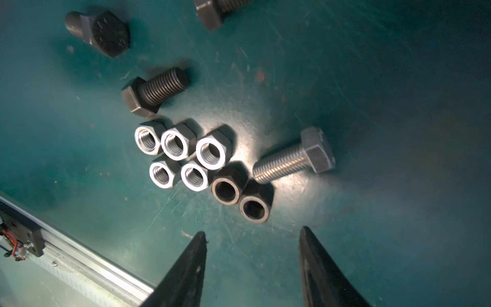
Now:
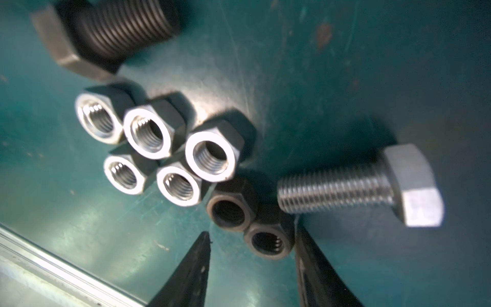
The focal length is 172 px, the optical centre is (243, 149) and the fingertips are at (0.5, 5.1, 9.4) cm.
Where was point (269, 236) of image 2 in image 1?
[254, 204]
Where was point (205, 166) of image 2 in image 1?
[208, 160]
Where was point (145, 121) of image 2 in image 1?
[173, 137]
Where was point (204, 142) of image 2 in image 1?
[206, 144]
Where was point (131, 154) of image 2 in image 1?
[165, 160]
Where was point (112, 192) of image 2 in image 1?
[152, 195]
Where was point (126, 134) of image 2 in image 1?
[162, 147]
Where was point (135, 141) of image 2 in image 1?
[167, 151]
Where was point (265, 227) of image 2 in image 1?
[250, 197]
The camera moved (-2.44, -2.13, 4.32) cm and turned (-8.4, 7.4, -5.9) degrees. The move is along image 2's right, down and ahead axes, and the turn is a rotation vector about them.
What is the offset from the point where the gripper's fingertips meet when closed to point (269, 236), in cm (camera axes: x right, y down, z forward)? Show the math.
Match in image 1: (254, 204)
Lens distortion: small
Corrected for the turn = (254, 204) rotated by (8.4, -7.4, 5.9) degrees = (228, 177)
Shift in y = 177 - 236 = -59 px
Pixels from centre = 177 - 149 = 28 px
Depth = (focal length * move down - pixels from centre * move ahead) / shift = (172 * (-2.13) - 28 * 4.32) / (-59) = (-366.36 - 120.96) / (-59) = -487.32 / (-59) = 8.3 cm
Right of the camera ≈ 1.2 cm
Down from the camera ≈ 3.9 cm
From the fingertips = (right, down, depth) - fingertips = (1.2, 3.9, 8.3) - (0.5, 5.1, 9.4) = (0.7, -1.2, -1.1) cm
Between the fingers? maybe
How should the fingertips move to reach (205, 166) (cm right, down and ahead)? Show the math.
Match in image 1: (208, 160)
Lens distortion: small
Corrected for the turn = (208, 160) rotated by (8.4, -7.4, 5.9) degrees = (184, 130)
Shift in y = 130 - 166 = -36 px
Pixels from centre = 130 - 149 = -19 px
Depth = (focal length * move down - pixels from centre * move ahead) / shift = (172 * (-2.13) - (-19) * 4.32) / (-36) = (-366.36 - (-82.08)) / (-36) = -284.28 / (-36) = 7.9 cm
Right of the camera = (x - centre x) * depth / focal length = (205 - 243) * 7.9 / 172 = -1.7 cm
Down from the camera = (y - centre y) * depth / focal length = (166 - 149) * 7.9 / 172 = 0.8 cm
From the fingertips = (right, down, depth) - fingertips = (-1.7, 0.8, 7.9) - (0.5, 5.1, 9.4) = (-2.2, -4.3, -1.5) cm
Between the fingers? no
